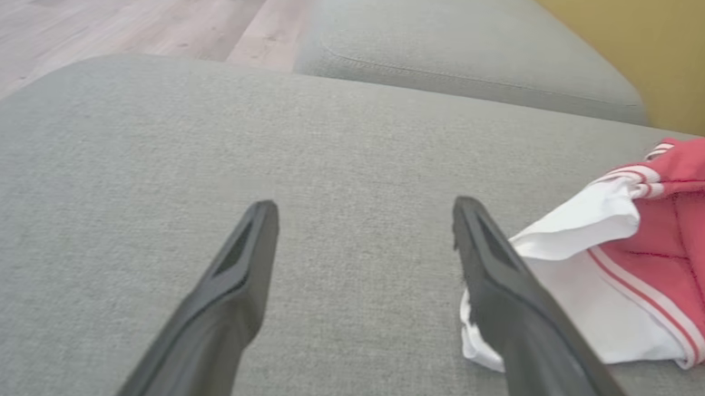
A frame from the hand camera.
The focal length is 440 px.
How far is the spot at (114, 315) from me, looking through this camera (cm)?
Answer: ~21.0 cm.
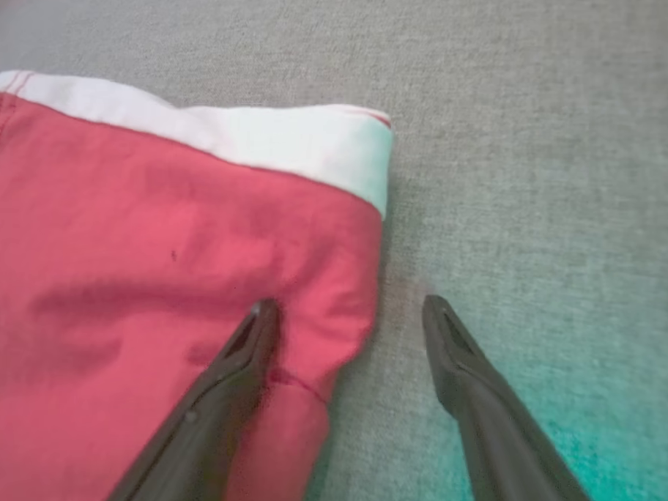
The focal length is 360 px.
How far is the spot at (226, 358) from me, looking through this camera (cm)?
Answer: ~8.2 cm.
